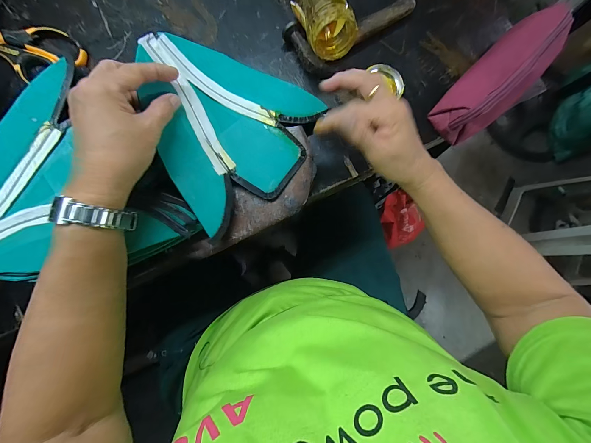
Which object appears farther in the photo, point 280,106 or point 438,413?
point 280,106

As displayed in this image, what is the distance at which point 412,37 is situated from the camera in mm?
398

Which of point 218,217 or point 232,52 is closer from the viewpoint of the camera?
point 218,217

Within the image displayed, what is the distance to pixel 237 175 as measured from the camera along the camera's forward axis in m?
0.318

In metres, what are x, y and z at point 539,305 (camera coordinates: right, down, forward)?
(0.251, 0.086, 0.281)

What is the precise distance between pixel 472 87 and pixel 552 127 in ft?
4.018

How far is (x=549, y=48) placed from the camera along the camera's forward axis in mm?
350

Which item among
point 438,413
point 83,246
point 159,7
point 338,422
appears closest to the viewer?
point 438,413

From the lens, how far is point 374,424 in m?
0.185

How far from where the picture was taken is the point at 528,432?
0.162m

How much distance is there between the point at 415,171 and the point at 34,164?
15.28 inches

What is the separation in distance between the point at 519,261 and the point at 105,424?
42.6cm

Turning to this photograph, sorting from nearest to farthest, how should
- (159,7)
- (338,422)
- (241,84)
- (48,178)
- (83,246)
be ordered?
(338,422) < (83,246) < (48,178) < (241,84) < (159,7)

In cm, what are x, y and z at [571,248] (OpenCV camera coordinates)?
(89.0, 8.7, 87.9)

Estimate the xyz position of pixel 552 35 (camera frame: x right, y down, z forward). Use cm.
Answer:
(32.3, -23.4, 34.3)

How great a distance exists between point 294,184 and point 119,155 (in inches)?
7.17

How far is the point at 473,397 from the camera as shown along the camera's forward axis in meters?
0.184

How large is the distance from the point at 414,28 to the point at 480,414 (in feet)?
1.539

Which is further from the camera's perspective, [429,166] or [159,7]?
[159,7]

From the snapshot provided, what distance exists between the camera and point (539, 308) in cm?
28.1

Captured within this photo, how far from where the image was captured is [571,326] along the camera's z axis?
229mm

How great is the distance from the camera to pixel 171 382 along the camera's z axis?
0.419 metres

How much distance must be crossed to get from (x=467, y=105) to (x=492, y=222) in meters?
0.152
